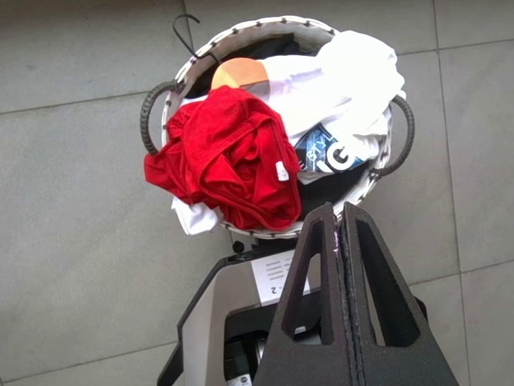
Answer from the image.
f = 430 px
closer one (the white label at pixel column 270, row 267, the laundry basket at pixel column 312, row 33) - The laundry basket
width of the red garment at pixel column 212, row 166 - 228 mm
